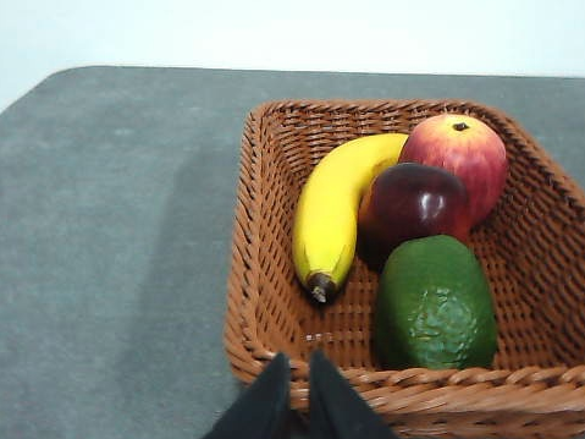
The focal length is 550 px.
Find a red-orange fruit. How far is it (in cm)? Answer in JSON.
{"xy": [463, 153], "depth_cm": 33.6}
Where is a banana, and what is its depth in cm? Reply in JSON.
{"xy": [334, 209], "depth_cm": 32.1}
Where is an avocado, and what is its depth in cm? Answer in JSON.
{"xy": [436, 303], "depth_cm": 23.6}
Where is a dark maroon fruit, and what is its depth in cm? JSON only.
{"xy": [419, 198], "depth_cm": 30.1}
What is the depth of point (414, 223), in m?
0.301
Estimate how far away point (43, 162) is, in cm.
46.9
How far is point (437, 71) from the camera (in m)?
0.724
